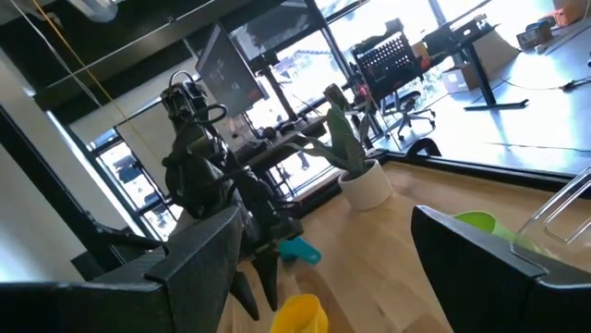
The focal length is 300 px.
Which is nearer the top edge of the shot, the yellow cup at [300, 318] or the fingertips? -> the fingertips
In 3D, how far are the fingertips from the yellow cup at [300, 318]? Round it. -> approx. 13 inches
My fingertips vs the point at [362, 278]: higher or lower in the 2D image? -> higher
